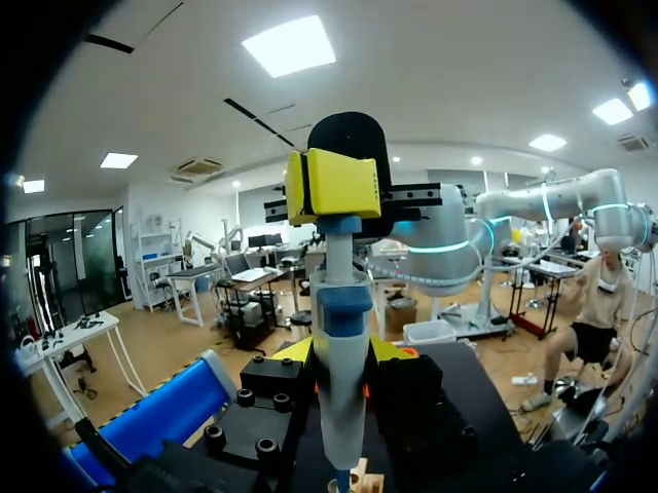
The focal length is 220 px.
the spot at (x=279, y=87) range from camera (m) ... 1.59
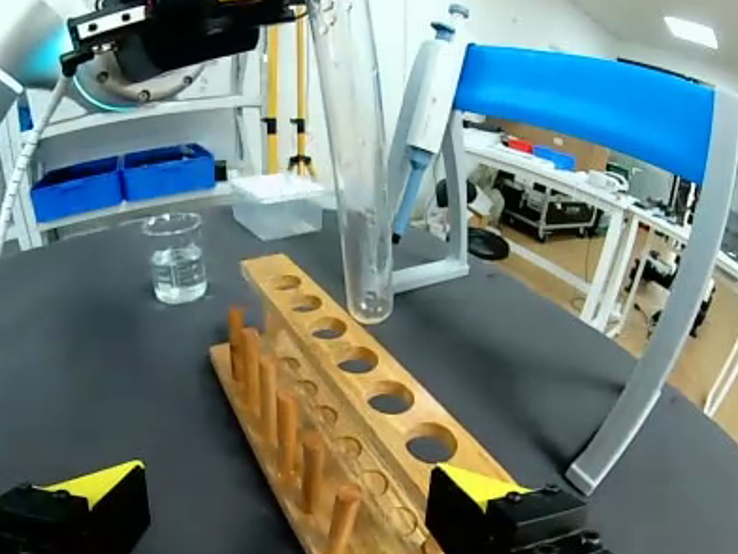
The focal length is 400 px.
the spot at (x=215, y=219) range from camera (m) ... 0.62
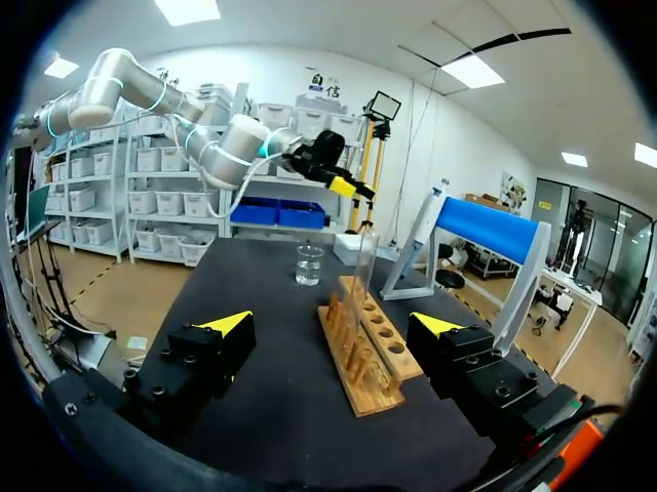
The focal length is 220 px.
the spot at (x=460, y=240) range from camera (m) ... 3.05
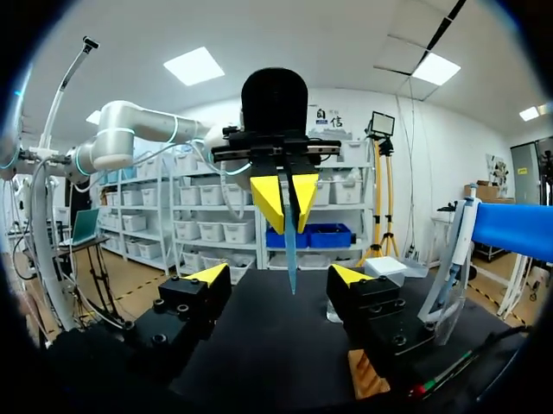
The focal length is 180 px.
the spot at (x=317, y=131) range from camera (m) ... 2.27
